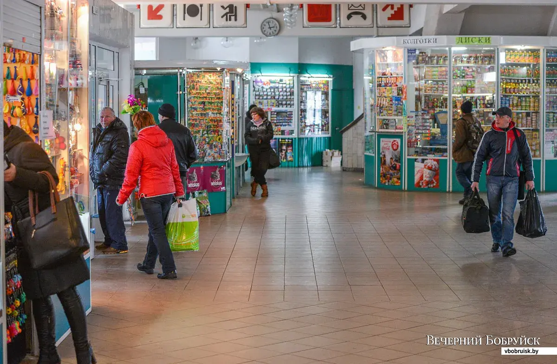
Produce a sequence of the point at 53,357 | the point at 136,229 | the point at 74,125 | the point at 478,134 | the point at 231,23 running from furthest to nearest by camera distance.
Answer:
the point at 231,23, the point at 478,134, the point at 136,229, the point at 74,125, the point at 53,357

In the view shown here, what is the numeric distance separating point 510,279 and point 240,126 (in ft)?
29.4

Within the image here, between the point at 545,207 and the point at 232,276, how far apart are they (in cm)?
631

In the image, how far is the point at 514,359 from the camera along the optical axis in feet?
14.7

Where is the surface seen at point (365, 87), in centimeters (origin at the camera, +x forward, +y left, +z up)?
(1460, -168, 185)

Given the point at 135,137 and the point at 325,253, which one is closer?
the point at 325,253

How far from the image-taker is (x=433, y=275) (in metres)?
6.80

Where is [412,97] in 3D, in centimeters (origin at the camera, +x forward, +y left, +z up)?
(1362, -244, 153)

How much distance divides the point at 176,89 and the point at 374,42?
4.52 metres

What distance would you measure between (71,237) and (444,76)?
34.6 ft

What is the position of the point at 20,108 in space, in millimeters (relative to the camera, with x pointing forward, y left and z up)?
(4410, 1518, 432)

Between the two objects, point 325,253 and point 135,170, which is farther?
point 325,253

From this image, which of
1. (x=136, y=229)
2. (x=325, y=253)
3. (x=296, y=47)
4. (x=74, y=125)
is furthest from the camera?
(x=296, y=47)

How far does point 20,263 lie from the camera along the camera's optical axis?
13.5 ft

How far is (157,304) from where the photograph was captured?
5.80 m

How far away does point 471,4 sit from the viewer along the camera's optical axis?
1092cm

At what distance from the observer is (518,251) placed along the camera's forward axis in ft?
26.0

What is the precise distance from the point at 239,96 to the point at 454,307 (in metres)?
8.98

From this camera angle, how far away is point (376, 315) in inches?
215

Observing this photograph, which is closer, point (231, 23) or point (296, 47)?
point (231, 23)

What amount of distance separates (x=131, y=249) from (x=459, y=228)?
13.4ft

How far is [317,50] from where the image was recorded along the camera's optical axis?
2000cm

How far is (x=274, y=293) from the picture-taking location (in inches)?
243
